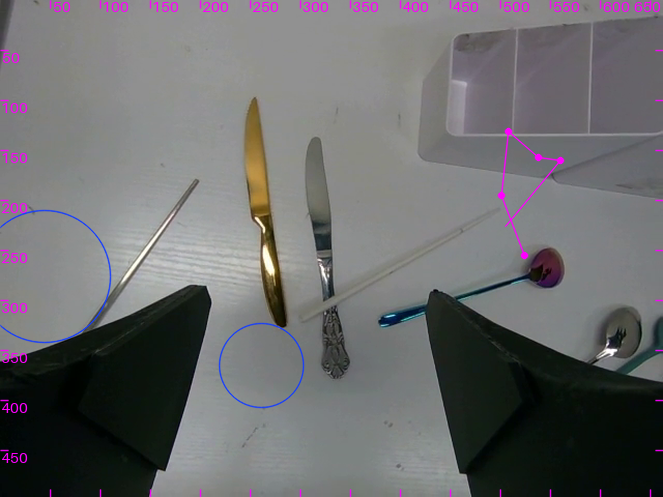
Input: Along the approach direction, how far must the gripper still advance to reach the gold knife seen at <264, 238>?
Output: around 0.167 m
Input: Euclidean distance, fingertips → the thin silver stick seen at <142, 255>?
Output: around 0.268 m
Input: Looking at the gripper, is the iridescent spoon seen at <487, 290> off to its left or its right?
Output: right
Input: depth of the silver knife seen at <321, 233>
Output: around 0.388 m
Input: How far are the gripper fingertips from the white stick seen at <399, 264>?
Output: around 0.256 m
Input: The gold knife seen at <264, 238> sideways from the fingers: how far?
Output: left: 0.057 m
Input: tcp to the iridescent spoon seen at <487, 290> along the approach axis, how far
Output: around 0.148 m
